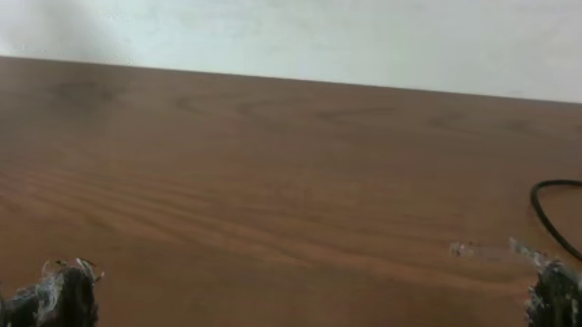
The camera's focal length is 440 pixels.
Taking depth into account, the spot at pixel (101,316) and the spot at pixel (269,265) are 4.8 in apart.
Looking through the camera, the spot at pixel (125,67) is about 27.9 in away.
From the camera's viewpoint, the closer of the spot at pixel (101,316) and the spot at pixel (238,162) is the spot at pixel (101,316).
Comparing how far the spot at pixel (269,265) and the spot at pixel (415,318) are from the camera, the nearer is the spot at pixel (415,318).
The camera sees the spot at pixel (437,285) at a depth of 12.4 in.
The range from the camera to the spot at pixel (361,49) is 23.4 in.
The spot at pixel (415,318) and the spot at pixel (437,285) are 1.4 in apart.
